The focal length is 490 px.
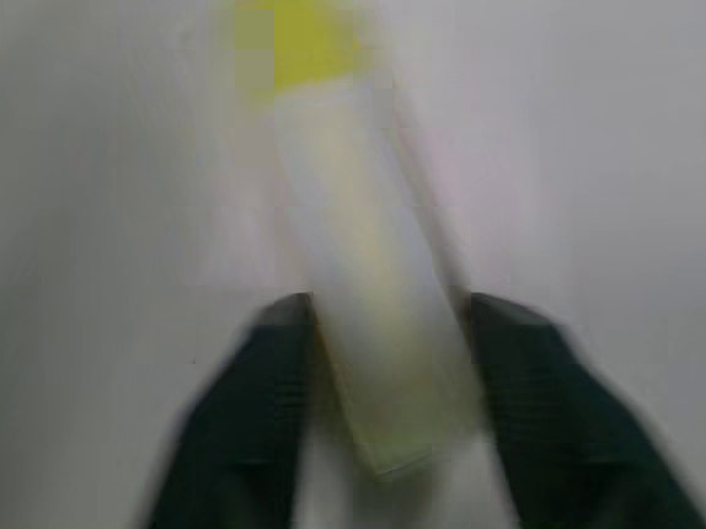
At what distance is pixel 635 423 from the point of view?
2.59 inches

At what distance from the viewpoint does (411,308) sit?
3.45 inches

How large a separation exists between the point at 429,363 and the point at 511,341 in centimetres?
1.6

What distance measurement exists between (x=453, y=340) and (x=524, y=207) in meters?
0.038

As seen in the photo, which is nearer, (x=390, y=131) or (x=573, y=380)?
(x=573, y=380)

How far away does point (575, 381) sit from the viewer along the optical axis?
0.224 ft

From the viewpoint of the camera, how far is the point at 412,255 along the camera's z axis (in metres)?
0.090

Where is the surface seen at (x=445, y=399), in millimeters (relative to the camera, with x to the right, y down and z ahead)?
(16, 23, 84)

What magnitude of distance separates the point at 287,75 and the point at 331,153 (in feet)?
0.062

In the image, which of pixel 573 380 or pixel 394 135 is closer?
pixel 573 380

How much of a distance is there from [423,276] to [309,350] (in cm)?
2.7

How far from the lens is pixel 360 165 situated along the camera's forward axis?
0.093 meters

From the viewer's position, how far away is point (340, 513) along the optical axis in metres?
0.089

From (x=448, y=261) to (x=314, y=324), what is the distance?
0.099 feet

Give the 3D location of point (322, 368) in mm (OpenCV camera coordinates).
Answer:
(-6, 20, 92)

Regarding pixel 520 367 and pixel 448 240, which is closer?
pixel 520 367

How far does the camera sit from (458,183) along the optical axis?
0.351ft

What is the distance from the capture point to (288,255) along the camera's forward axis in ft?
0.308

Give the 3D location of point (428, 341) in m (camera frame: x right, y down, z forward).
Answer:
(0.013, 0.014, 0.086)

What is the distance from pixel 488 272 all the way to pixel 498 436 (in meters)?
0.037

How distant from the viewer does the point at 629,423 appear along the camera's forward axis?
0.215 feet
